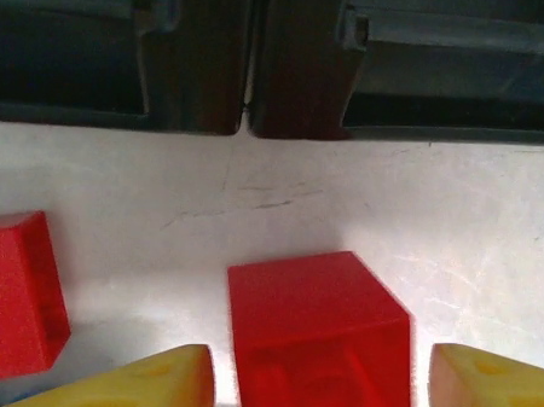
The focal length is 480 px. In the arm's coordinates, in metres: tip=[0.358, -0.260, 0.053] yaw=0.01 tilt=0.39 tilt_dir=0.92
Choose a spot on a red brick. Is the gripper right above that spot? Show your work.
Red brick: at (314, 335)
Where the gripper would land: (321, 370)
Offset right in the image ≈ -0.004 m
Offset up in the image ≈ 0.014 m
Image right, in the arm's axes = (cos(yaw), sin(yaw)) = (cos(0.01), sin(0.01)) = (1.000, 0.010)
Image up, in the arm's axes = (-sin(yaw), cos(yaw)) = (-0.010, 1.000)
Move = offset right × image right + offset up × image up = -0.004 × (1.000, 0.010) + 0.014 × (-0.010, 1.000) = (-0.004, 0.014) m
Target = tip + move = (0.358, -0.260) + (-0.004, 0.014) = (0.354, -0.246) m
Length of the move = √((-0.004)² + 0.014²) = 0.015 m
Lined up (within 0.02 m)? 0.015 < 0.02, so yes
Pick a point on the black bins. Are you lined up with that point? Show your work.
Black bins: at (300, 45)
Where the gripper would land: (321, 370)
Offset right in the image ≈ -0.007 m
Offset up in the image ≈ 0.059 m
Image right, in the arm's axes = (cos(yaw), sin(yaw)) = (cos(0.01), sin(0.01)) = (1.000, 0.010)
Image up, in the arm's axes = (-sin(yaw), cos(yaw)) = (-0.010, 1.000)
Move = offset right × image right + offset up × image up = -0.007 × (1.000, 0.010) + 0.059 × (-0.010, 1.000) = (-0.008, 0.059) m
Target = tip + move = (0.358, -0.260) + (-0.008, 0.059) = (0.350, -0.201) m
Length of the move = √((-0.008)² + 0.059²) = 0.060 m
Lined up (within 0.02 m)? 0.060 ≥ 0.02, so no
